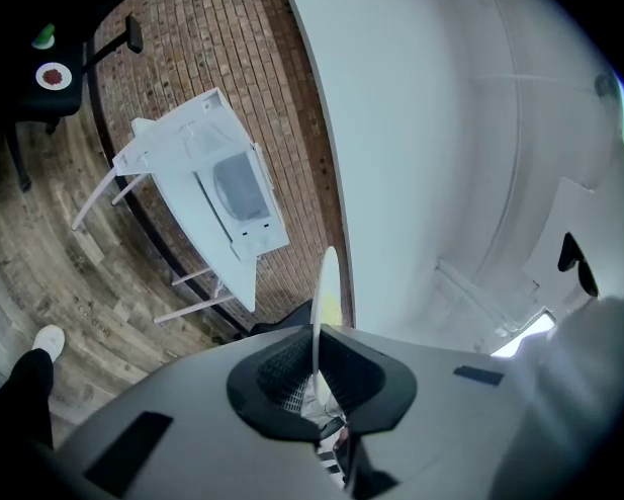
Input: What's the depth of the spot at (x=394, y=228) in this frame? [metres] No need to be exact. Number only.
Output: 1.15
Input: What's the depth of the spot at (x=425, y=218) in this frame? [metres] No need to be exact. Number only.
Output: 1.15
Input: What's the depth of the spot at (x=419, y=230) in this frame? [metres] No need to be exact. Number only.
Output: 1.21
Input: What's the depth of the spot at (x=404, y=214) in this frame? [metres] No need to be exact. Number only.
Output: 1.09
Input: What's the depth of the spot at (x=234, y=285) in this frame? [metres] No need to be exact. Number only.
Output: 0.59
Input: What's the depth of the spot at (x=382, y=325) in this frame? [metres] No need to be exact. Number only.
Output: 2.12
